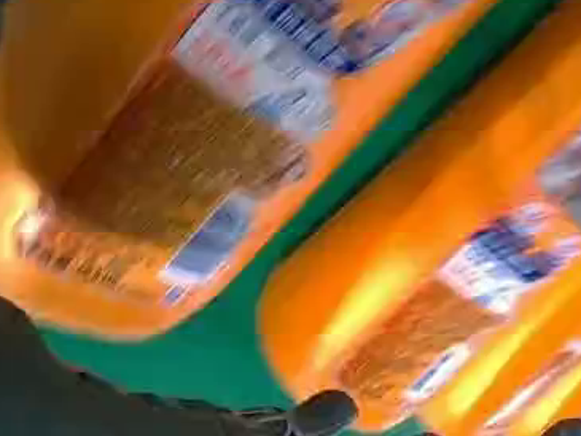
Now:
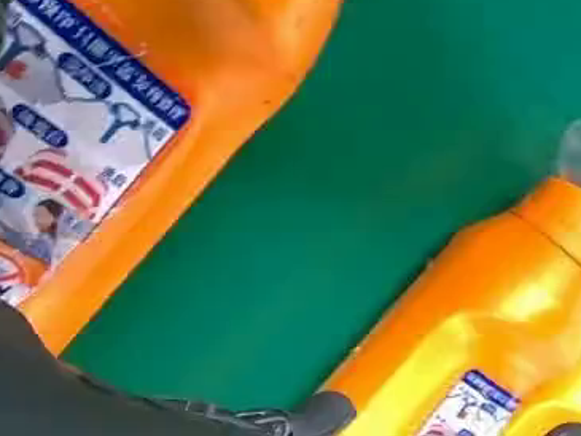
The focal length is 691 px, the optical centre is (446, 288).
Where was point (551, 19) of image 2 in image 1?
out of view
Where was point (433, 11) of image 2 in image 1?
out of view
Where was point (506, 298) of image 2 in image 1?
out of view
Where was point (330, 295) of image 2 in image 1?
hidden
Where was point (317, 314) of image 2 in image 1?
hidden
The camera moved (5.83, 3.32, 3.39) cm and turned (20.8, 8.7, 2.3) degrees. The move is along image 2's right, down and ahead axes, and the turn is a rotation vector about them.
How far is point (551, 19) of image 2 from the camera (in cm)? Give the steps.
Match in image 1: out of view, so can't triangulate
Estimated depth ≈ 29.8 cm
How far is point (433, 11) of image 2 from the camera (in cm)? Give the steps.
Match in image 1: out of view, so can't triangulate
Estimated depth ≈ 26.7 cm
